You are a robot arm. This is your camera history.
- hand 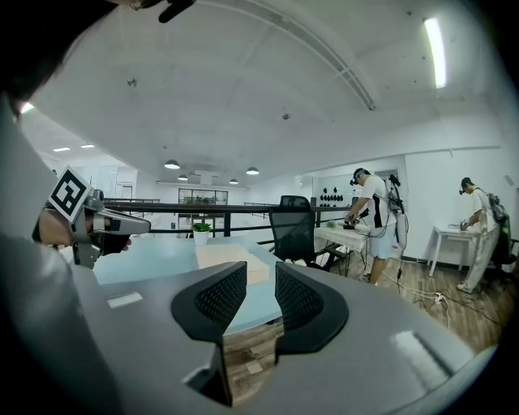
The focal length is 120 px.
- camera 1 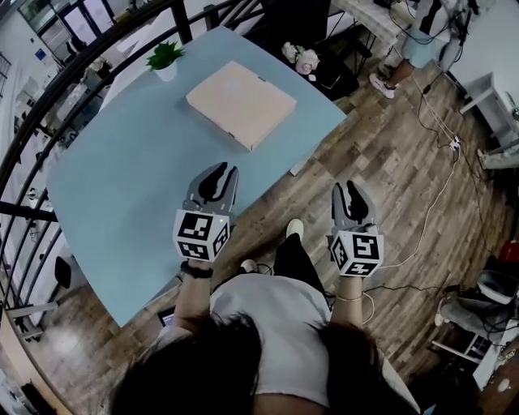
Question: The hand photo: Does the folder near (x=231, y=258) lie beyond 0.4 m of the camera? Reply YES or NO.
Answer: YES.

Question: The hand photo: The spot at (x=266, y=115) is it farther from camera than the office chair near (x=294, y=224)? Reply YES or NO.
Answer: YES.

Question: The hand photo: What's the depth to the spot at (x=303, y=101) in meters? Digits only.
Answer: 2.46

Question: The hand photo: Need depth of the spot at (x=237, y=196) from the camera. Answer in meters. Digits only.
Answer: 7.13

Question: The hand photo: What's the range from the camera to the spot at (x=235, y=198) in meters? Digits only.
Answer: 7.08

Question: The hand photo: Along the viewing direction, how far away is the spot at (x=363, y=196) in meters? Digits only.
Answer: 1.14

